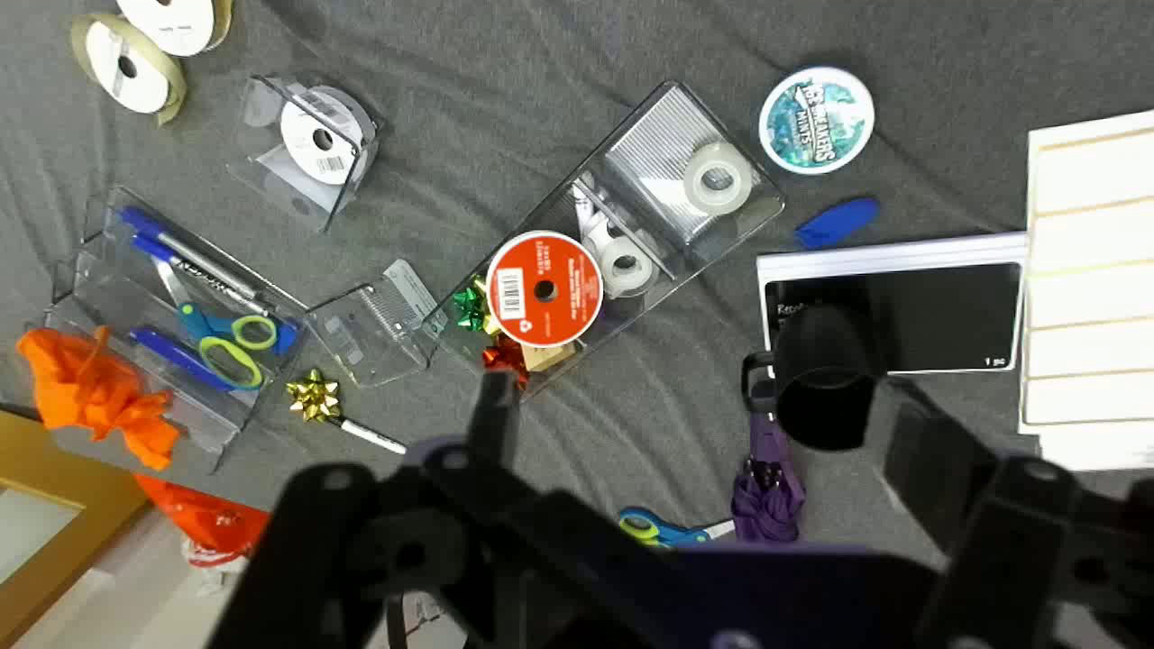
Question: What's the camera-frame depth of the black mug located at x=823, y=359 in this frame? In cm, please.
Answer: about 48.6 cm

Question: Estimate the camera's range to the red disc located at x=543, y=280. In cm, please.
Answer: about 57.0 cm

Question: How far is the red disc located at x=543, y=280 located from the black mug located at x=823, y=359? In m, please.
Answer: about 0.235 m

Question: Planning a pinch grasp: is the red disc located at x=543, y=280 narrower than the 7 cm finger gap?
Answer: no

